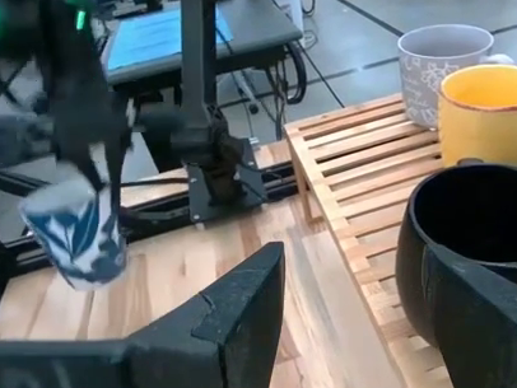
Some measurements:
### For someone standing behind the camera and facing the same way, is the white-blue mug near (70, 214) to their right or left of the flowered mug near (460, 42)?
left

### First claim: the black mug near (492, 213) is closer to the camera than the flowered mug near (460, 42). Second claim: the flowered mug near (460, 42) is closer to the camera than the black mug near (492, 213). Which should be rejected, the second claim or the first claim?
the second claim

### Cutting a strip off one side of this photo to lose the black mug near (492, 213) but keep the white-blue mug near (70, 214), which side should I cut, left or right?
right

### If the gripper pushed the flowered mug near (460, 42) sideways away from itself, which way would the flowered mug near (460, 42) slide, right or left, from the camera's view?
right

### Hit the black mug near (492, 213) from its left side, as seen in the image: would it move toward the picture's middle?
no

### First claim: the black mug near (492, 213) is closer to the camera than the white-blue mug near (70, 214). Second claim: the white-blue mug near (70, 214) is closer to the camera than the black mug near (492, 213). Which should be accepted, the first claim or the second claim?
the first claim

